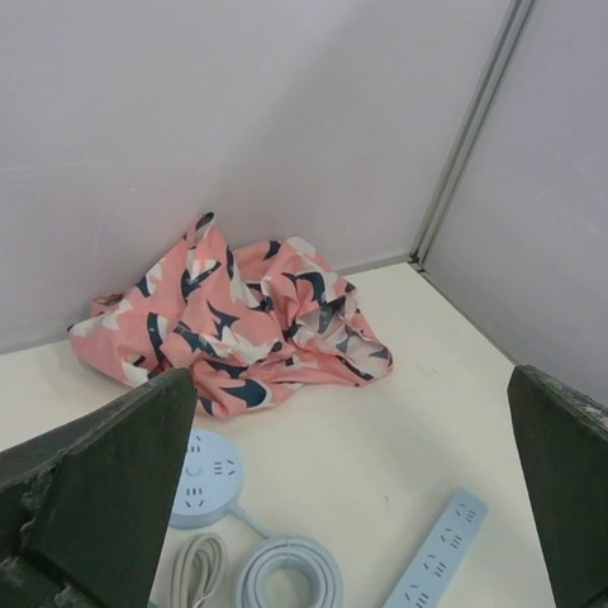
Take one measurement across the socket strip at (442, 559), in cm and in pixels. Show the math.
True size ≈ 4.4 cm
Opposite edges: (421, 546), (456, 568)
Size in pixels = sqrt((456 - 421)^2 + (568 - 546)^2) = 41 px
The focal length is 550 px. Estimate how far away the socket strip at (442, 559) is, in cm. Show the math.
Depth = focal length * true size / size in pixels = 550 * 4.4 / 41 = 59.0 cm
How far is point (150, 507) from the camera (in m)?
0.115
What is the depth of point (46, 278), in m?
0.673
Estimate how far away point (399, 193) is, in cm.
99.0
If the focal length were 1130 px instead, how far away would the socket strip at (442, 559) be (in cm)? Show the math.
Depth = focal length * true size / size in pixels = 1130 * 4.4 / 41 = 121.3 cm
